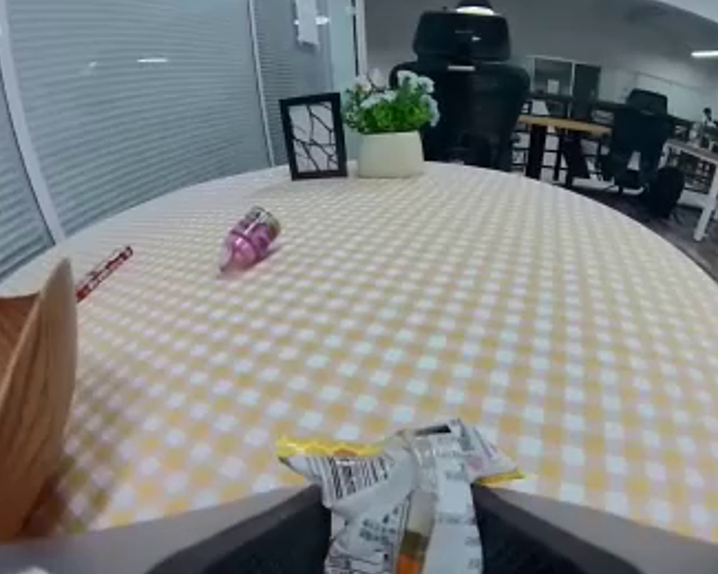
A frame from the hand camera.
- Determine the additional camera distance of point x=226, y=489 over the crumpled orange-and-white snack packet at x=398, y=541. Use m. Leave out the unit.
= 0.053
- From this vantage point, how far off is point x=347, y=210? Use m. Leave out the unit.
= 0.445
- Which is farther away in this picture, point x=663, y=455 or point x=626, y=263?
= point x=626, y=263
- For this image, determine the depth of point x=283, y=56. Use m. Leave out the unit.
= 1.592
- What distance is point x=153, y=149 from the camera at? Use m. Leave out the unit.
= 0.918
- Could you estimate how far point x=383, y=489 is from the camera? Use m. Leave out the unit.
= 0.088
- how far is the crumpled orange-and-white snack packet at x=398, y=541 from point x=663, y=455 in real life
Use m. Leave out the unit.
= 0.137
